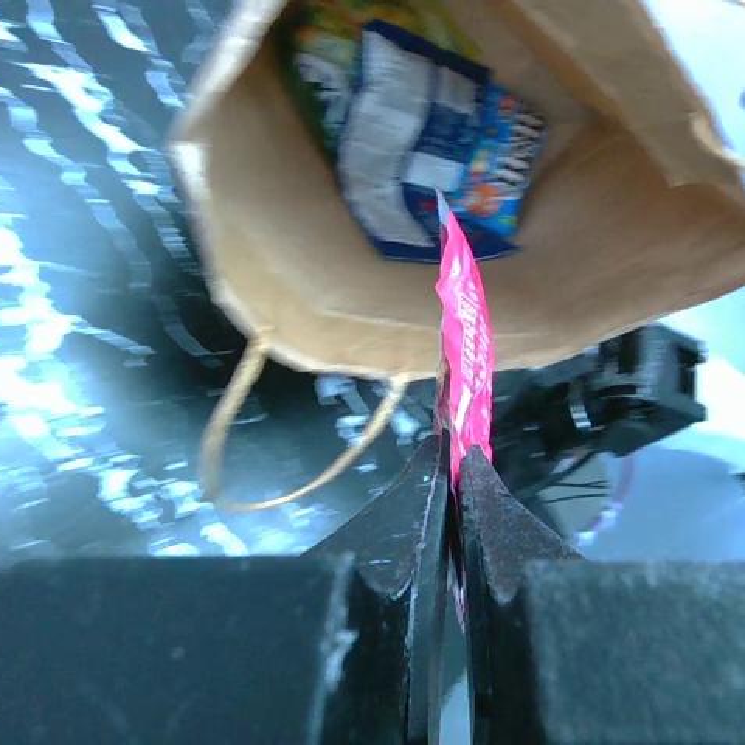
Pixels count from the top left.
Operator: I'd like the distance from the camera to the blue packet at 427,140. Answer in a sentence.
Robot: It's roughly 46.3 centimetres from the lens.
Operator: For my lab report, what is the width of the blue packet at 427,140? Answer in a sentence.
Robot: I'd estimate 15.7 centimetres.
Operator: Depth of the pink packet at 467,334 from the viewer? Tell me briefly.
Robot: Estimated at 14.1 centimetres.
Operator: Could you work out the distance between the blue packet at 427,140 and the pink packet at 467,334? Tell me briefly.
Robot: ~36.5 centimetres
